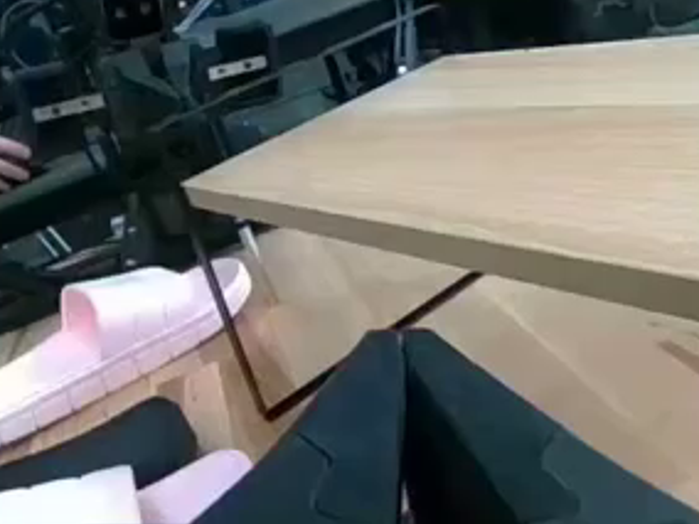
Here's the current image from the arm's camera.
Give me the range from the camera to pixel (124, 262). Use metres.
Roughly 0.752 metres.
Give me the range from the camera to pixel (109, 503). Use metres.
Roughly 0.345 metres.
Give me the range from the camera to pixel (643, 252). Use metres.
Roughly 0.203 metres.
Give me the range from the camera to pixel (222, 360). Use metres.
Roughly 0.556 metres.
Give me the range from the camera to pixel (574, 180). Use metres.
Roughly 0.260 metres.
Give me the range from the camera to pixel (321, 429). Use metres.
Roughly 0.075 metres.
